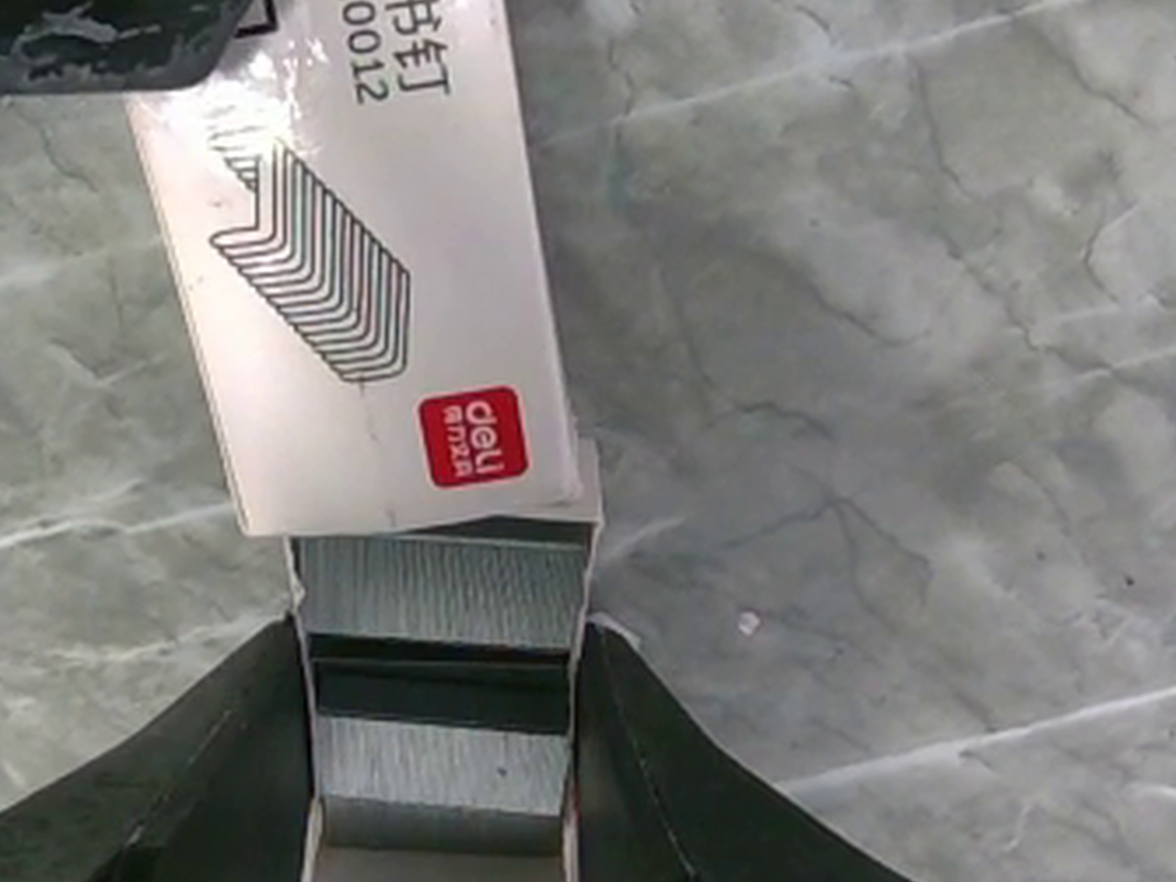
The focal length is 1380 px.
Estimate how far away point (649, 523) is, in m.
0.142
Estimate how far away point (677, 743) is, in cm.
10.8
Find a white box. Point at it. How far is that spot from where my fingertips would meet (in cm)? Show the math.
Where the fingertips would meet: at (438, 660), depth ~ 14.9 cm
White box: at (341, 180), depth ~ 10.9 cm
Ahead = object depth - fingertip depth = 10.9 - 14.9 = -4.0 cm
Right of the fingertips ~ -0.6 cm
Down from the fingertips ~ -4.3 cm
Total distance = sqrt(ahead**2 + right**2 + down**2) = sqrt((-4.0)**2 + (-0.6)**2 + (-4.3)**2) = 5.9 cm
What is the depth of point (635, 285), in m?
0.129
